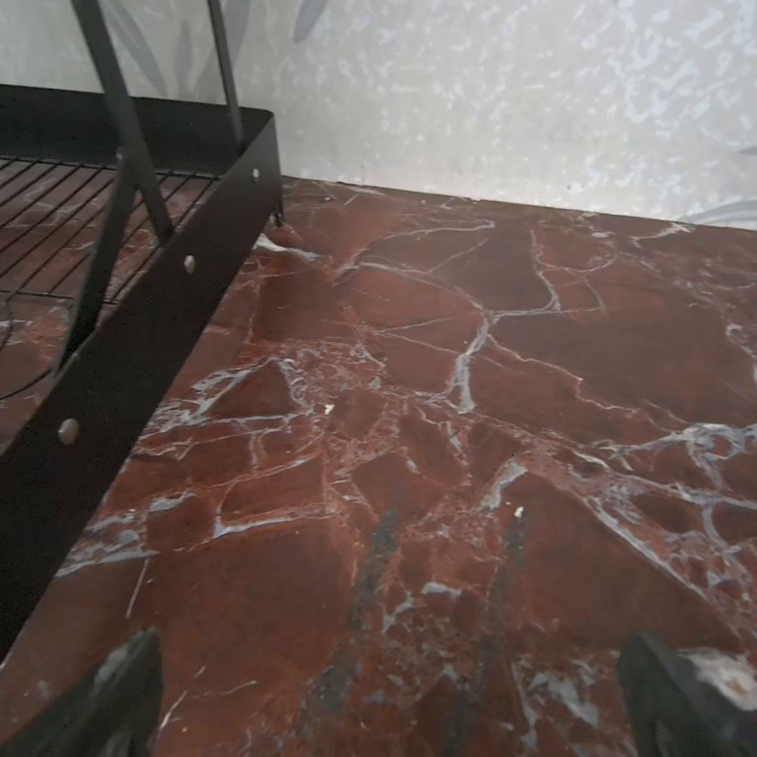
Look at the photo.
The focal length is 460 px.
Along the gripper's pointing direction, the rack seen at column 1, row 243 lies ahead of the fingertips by 26.8 centimetres.
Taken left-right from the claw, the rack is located 27.5 centimetres to the left.
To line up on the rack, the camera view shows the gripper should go up.
